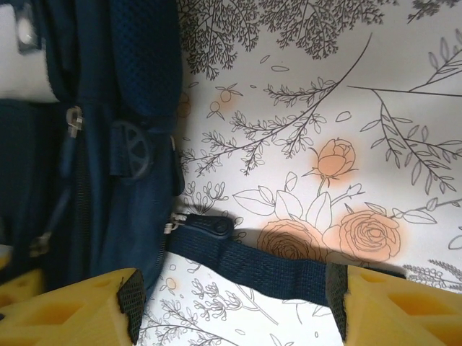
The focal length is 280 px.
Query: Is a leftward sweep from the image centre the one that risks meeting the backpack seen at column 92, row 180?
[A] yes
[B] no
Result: A
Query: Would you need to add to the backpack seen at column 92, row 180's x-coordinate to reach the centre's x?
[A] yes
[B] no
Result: A
